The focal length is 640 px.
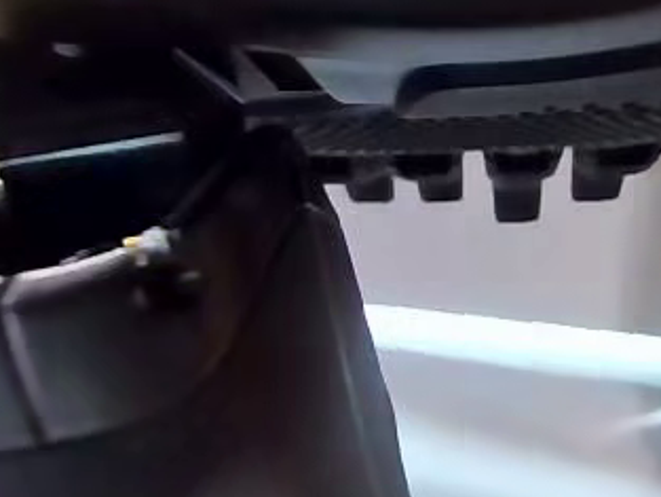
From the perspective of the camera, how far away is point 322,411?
7.1 centimetres

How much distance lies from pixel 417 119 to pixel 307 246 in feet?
0.071

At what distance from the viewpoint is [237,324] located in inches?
2.50

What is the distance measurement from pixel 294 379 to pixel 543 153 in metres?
0.050

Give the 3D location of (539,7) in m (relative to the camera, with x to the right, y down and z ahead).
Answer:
(0.019, -0.021, 0.055)

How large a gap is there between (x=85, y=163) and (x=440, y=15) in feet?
0.124

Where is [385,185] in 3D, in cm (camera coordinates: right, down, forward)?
(1.0, -1.1, 11.2)

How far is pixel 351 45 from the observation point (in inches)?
2.39

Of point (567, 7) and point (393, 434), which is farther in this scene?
point (393, 434)

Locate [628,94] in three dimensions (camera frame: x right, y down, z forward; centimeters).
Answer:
(3.3, -1.7, 6.8)

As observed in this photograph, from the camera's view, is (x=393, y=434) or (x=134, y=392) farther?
(x=393, y=434)

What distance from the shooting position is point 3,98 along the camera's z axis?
6.8 centimetres

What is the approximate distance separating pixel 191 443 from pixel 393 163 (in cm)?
5.7

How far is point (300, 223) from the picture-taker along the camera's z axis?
2.87 inches

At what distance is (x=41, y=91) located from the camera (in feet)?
0.219

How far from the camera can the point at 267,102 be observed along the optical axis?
74 millimetres

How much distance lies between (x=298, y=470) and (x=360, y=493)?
0.011 m

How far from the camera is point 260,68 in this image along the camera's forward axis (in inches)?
2.66

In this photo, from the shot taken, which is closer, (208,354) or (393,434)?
(208,354)

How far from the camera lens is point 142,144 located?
66 millimetres
